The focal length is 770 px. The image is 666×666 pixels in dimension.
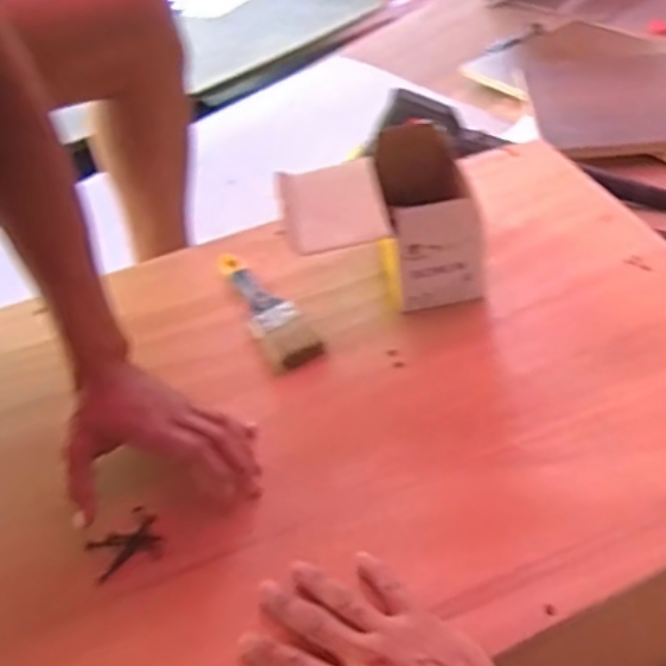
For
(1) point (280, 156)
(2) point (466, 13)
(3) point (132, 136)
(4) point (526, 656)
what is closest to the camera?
(4) point (526, 656)

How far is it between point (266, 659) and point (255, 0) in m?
2.445

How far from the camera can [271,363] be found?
0.759 metres

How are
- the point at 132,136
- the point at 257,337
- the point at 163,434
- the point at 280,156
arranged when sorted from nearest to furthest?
the point at 163,434 < the point at 257,337 < the point at 132,136 < the point at 280,156

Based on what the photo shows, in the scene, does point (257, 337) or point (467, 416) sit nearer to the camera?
point (467, 416)

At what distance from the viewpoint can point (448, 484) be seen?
65.5 centimetres

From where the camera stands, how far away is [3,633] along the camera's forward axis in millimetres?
613

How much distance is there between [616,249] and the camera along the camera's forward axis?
80.8 centimetres

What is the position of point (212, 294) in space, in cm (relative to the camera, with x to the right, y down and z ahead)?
(-12.9, -4.6, 84.8)

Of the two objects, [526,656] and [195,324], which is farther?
[195,324]

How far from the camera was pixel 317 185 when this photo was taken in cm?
79.9

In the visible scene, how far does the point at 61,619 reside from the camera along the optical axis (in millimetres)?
615

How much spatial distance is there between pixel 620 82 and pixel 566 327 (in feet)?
2.246

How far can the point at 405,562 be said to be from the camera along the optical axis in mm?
609

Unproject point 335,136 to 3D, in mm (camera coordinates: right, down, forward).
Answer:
(6, -386, 1479)

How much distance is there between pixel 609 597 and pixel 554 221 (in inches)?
16.66

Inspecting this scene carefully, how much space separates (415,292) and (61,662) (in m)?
0.414

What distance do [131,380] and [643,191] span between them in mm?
793

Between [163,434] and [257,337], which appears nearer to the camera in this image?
[163,434]

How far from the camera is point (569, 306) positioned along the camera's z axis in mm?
765

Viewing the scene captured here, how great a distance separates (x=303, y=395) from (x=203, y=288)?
0.195 meters

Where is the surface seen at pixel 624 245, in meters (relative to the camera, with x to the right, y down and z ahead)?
(0.316, -0.095, 0.811)

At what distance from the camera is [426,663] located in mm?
528
